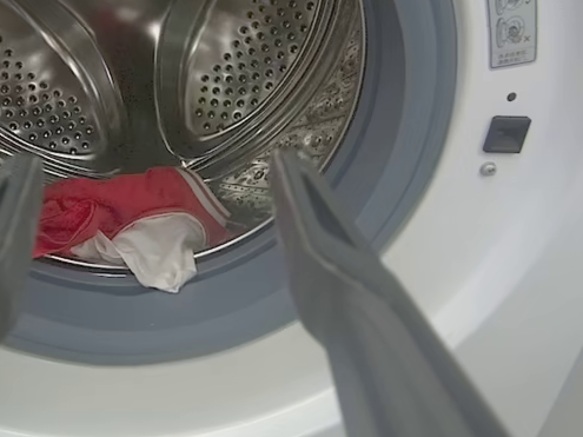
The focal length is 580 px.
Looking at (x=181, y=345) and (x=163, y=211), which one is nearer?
(x=181, y=345)

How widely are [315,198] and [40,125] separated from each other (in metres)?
0.659

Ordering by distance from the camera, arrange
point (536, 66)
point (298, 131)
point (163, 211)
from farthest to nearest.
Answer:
point (298, 131), point (163, 211), point (536, 66)

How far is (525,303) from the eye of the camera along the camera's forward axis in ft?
1.340

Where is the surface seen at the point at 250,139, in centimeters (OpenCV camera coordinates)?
(-5.2, -9.8, 73.4)

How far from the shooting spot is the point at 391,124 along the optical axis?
1.130ft

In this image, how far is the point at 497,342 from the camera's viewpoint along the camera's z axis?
42.3 centimetres

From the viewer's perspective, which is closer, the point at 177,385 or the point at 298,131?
the point at 177,385

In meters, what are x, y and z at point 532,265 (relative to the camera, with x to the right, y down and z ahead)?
(0.140, 0.026, 0.390)

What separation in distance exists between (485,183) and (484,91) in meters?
0.060

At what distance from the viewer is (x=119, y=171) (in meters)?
0.723

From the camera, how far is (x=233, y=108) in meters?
0.721

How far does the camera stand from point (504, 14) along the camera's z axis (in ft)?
1.031

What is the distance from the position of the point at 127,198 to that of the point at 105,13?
0.790 feet

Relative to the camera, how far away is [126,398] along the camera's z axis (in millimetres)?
403

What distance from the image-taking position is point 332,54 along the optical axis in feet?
2.242

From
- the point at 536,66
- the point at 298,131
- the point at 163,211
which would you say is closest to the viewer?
the point at 536,66

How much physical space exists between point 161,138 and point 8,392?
15.90 inches

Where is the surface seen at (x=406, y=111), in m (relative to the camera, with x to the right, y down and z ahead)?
(0.061, -0.059, 0.330)

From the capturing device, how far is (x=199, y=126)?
0.722m

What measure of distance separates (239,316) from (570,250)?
0.663 feet

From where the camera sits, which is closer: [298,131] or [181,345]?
[181,345]

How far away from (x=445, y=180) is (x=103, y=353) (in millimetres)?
237
